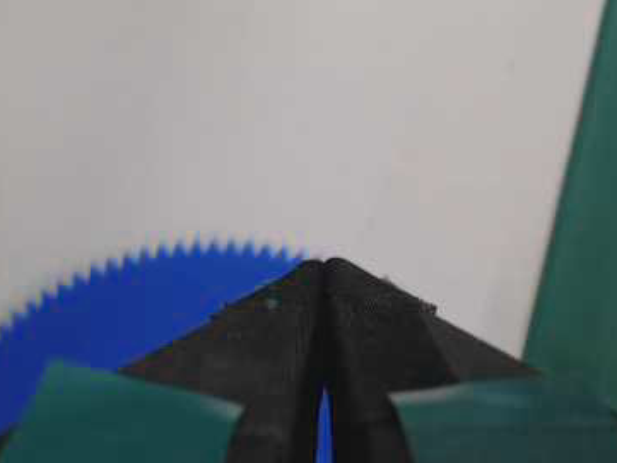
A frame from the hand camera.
[INFO] depth at pixel (195, 210): 0.283 metres.
[INFO] distance between pixel (318, 168) and pixel (195, 210): 0.036 metres.
[INFO] pixel (183, 152) depth value: 0.289 metres.
[INFO] pixel (318, 168) distance to camera: 0.293 metres.
[INFO] Distance (pixel (183, 152), pixel (501, 33)): 0.101 metres.
